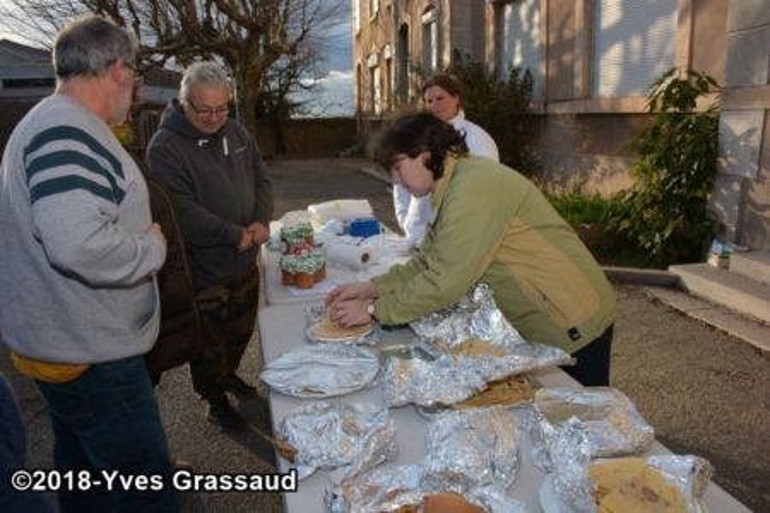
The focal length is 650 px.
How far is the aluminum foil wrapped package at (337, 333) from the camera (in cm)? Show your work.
Opposite edges: (307, 328), (378, 331)
Physical size ≈ 24.0 cm
Size in the image = √((378 − 307)² + (331 − 328)²) = 71 px
Depth = focal length × physical size / size in the image = 650 × 24.0 / 71 = 219.7 cm
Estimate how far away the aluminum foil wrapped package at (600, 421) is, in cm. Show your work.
Opposite edges: (532, 426), (652, 426)
Physical size ≈ 27.6 cm
Size in the image = 652 − 532 = 120 px
Depth = focal length × physical size / size in the image = 650 × 27.6 / 120 = 149.5 cm
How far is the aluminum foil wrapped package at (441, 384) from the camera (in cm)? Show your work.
Opposite edges: (383, 384), (486, 380)
Physical size ≈ 26.7 cm
Size in the image = √((486 − 383)² + (384 − 380)²) = 103 px
Depth = focal length × physical size / size in the image = 650 × 26.7 / 103 = 168.5 cm
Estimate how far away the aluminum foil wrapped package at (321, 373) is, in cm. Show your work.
Opposite edges: (262, 370), (381, 370)
Physical size ≈ 34.7 cm
Size in the image = 381 − 262 = 119 px
Depth = focal length × physical size / size in the image = 650 × 34.7 / 119 = 189.5 cm
